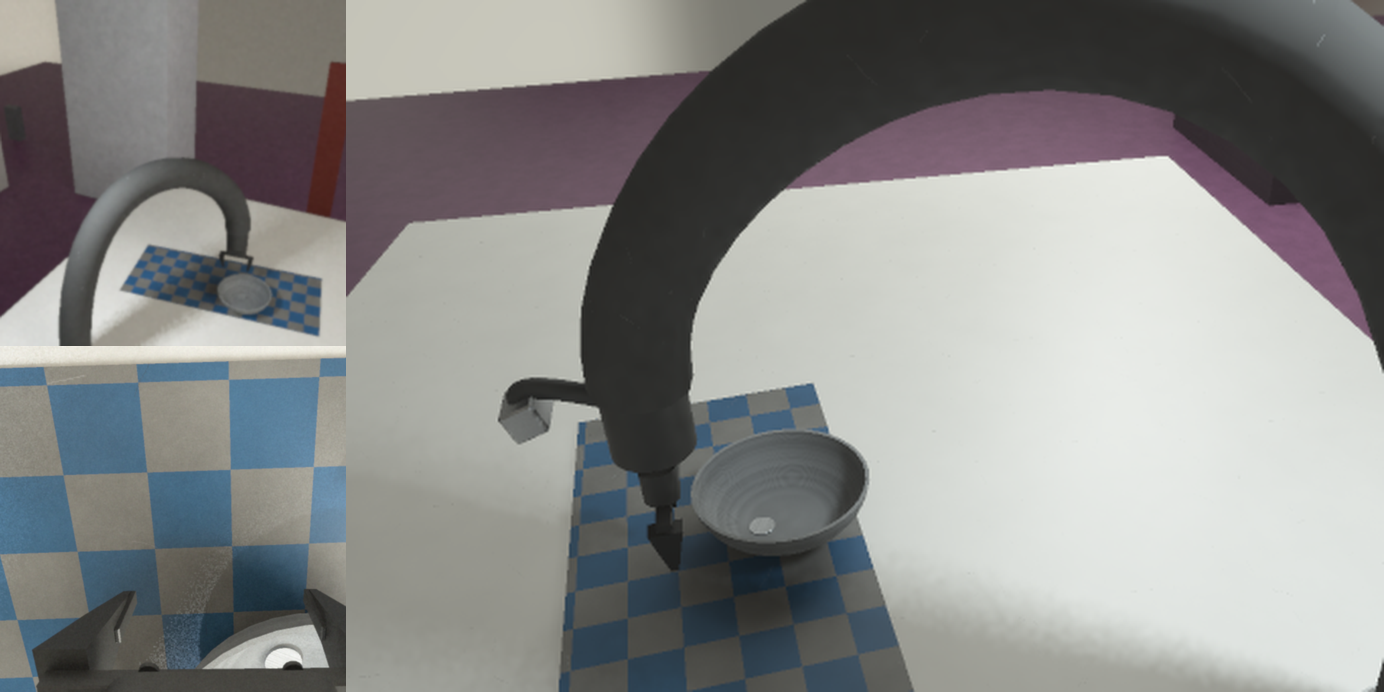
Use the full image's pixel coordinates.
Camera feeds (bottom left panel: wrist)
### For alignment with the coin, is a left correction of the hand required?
Nope

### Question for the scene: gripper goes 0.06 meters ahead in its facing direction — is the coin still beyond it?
Nope

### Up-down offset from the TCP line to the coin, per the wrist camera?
Down 0.059 meters

